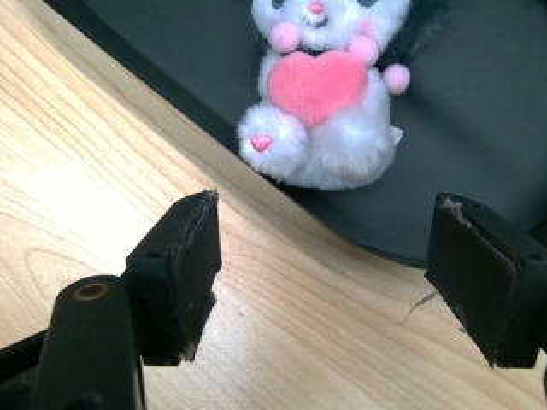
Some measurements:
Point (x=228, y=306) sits 16.5 cm from the camera.
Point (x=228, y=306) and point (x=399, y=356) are 7.8 cm apart.
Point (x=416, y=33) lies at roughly 16.5 cm from the camera.
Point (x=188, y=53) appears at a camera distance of 17.3 cm.
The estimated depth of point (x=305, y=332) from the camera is 16.2 cm.
